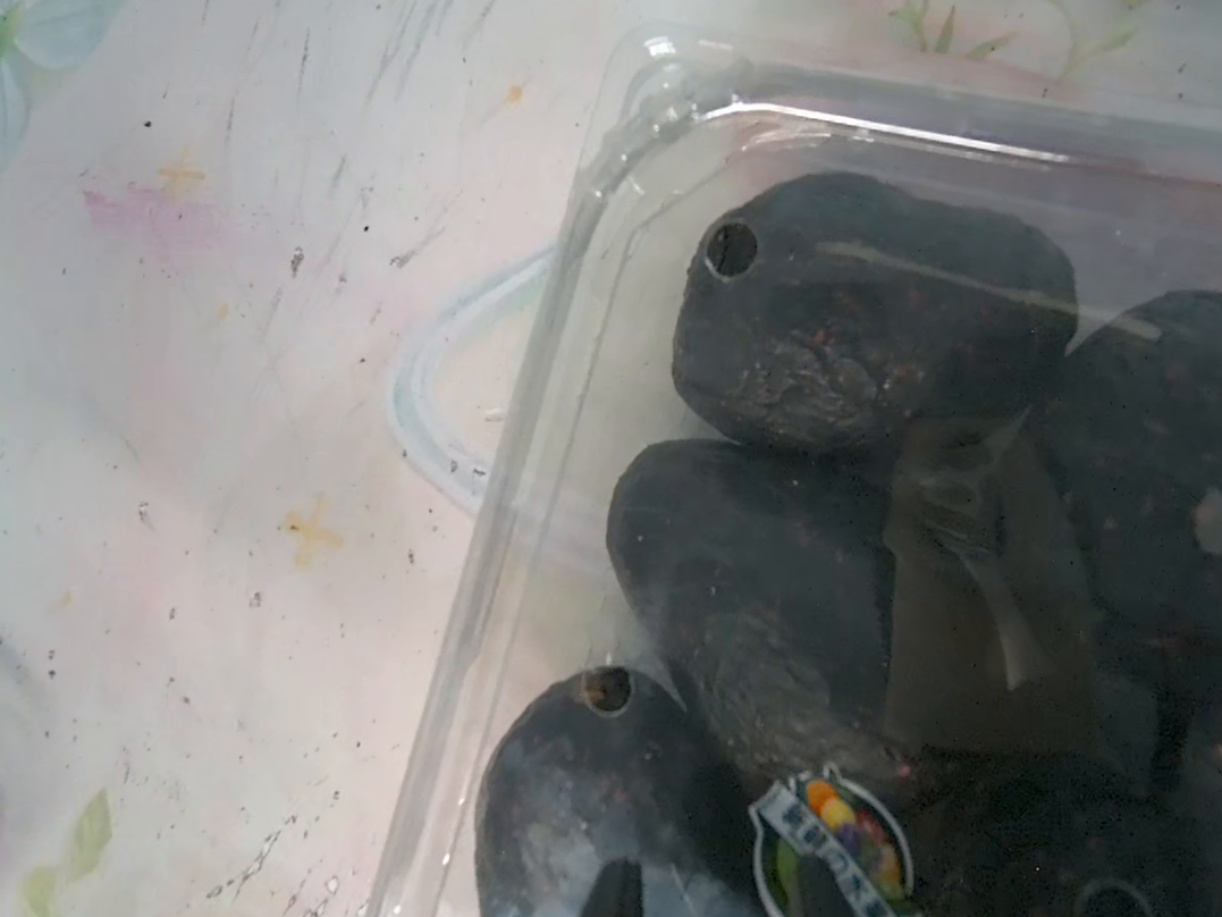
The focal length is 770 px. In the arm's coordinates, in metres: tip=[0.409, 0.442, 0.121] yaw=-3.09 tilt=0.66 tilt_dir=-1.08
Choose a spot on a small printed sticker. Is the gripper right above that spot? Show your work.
Small printed sticker: at (817, 814)
Spot straight below the gripper: (738, 843)
Error right in the picture ≈ 0.011 m
Error up in the picture ≈ 0.005 m
Picture right, in the arm's axes = (cos(yaw), sin(yaw)) = (cos(-3.09), sin(-3.09)) = (-0.999, -0.052)
Picture up, in the arm's axes = (-sin(yaw), cos(yaw)) = (0.052, -0.999)
Move = error right * picture right + error up * picture up = 0.011 * (-0.999, -0.052) + 0.005 * (0.052, -0.999) = (-0.011, -0.006) m
Goal = tip + move = (0.409, 0.442) + (-0.011, -0.006) = (0.398, 0.436) m
Distance to move = sqrt((-0.011)^2 + (-0.006)^2) = 0.013 m
Lined up (within 0.02 m)? 0.013 < 0.02, so yes
